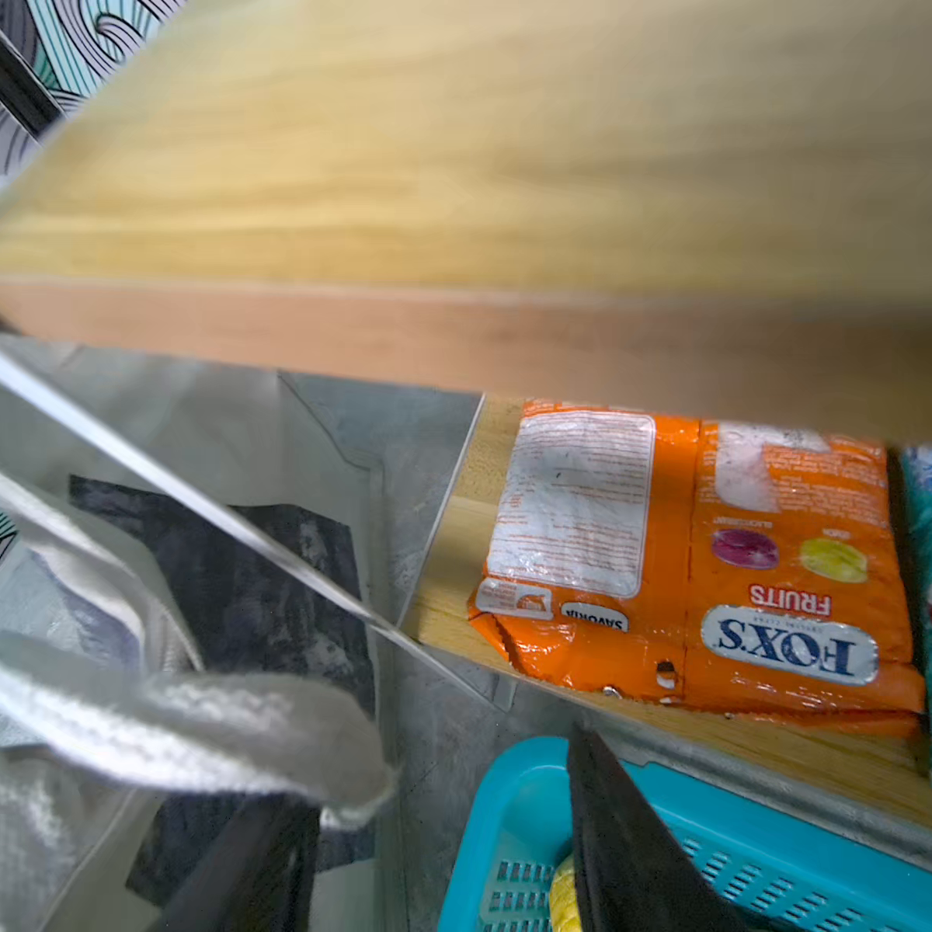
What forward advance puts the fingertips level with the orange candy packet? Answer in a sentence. The orange candy packet lies ahead of the gripper tips, along the gripper axis, by 3 inches.
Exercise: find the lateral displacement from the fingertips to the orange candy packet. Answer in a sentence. Laterally, the orange candy packet lies away from the gripper tips by 3 inches to the right.
